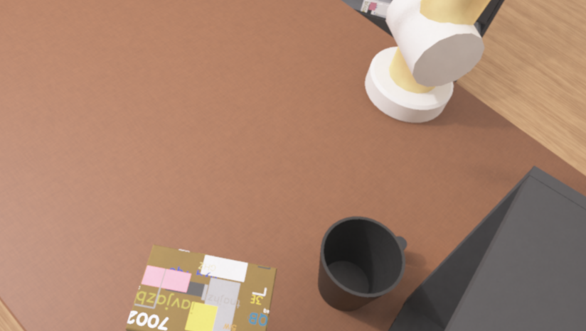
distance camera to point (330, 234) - 19.7 in.
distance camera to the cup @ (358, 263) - 21.9 in.
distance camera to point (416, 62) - 23.7 in.
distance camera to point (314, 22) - 30.8 in.
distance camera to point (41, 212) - 21.5 in.
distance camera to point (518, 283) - 11.4 in.
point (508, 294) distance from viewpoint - 11.2 in.
